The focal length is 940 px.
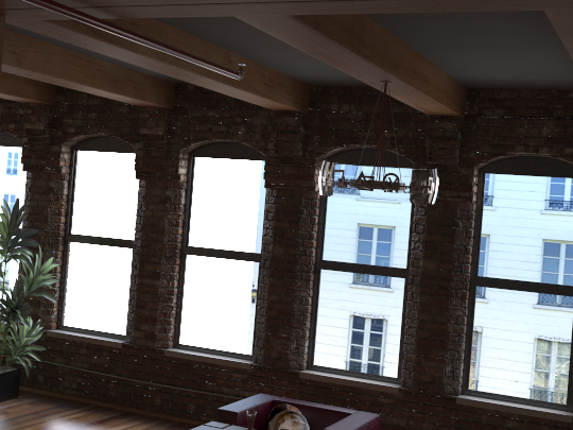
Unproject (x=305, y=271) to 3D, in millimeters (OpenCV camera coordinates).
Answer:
(172, 534, 8999)

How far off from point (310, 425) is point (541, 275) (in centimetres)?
240

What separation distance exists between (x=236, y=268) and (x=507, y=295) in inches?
104

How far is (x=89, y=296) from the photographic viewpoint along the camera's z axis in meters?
10.1

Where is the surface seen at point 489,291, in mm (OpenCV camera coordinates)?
(1786, 673, 8483)

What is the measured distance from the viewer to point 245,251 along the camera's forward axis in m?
9.40

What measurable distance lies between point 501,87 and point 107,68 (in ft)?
11.3

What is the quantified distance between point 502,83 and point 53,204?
16.1ft

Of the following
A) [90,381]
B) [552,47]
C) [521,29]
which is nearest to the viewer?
[521,29]

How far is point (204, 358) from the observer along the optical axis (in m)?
9.32

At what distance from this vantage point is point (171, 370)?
947 cm

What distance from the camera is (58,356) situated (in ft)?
32.7

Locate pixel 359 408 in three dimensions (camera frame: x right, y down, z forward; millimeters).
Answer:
(659, 1768, 8728)

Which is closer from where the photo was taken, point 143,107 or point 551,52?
point 551,52

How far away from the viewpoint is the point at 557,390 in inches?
325

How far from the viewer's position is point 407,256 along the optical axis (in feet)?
28.8

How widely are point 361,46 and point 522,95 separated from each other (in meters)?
3.05

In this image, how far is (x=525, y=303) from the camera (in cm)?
836

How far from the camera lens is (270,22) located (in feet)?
15.5

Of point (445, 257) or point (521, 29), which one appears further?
point (445, 257)

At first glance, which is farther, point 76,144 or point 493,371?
point 76,144

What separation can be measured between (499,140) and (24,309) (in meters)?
4.93

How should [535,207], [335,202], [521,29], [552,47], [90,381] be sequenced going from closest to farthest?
[521,29] < [552,47] < [535,207] < [335,202] < [90,381]
